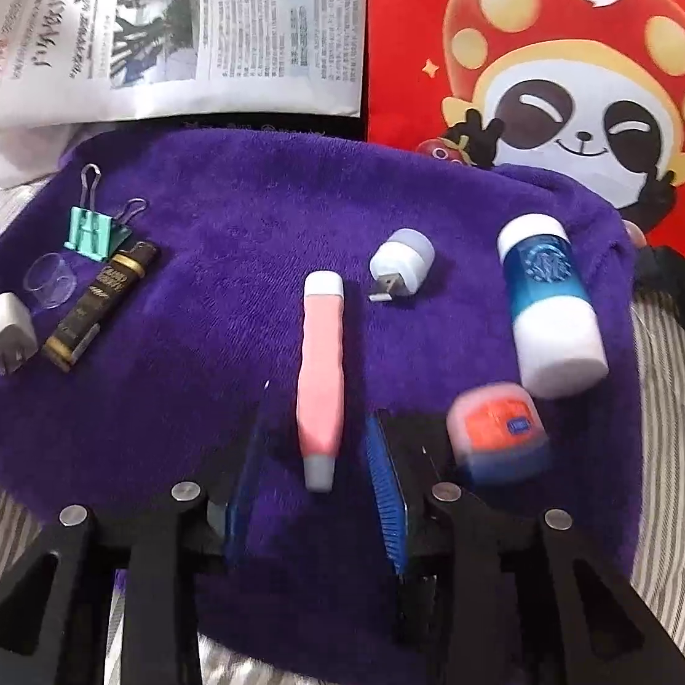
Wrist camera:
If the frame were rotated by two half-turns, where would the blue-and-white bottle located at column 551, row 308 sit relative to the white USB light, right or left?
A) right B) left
A
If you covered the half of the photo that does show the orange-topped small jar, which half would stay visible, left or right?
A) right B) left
B
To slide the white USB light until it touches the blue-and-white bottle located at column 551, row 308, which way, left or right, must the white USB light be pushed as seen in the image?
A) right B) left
A
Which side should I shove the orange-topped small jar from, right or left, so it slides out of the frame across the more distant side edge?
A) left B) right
B
